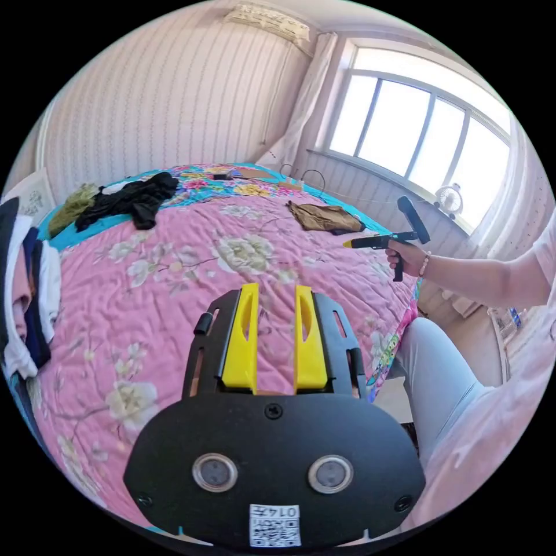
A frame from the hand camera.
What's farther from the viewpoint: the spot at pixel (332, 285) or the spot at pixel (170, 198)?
the spot at pixel (170, 198)
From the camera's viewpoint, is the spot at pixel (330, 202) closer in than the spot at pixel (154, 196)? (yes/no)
no
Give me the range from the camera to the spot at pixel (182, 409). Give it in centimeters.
4.2 cm
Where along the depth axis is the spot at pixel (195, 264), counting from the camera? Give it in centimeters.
36.5 cm
